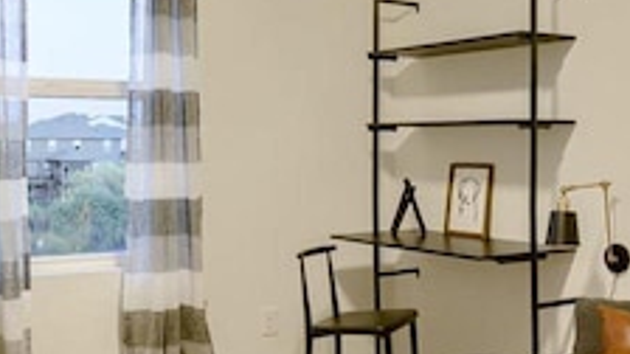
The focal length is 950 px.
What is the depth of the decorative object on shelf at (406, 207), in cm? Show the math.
Edges: (403, 179), (401, 234)
True size ≈ 29.2 cm
Size in the image = √((403 − 401)² + (234 − 179)²) = 55 px
Distance from the camera = focal length × true size ÷ size in the image = 950 × 29.2 ÷ 55 = 504.4 cm
